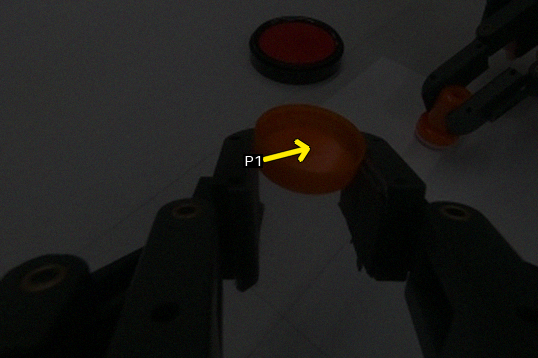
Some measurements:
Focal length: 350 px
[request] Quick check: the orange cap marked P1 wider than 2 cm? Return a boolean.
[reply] True
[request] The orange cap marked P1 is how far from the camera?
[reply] Estimated at 10.0 cm.
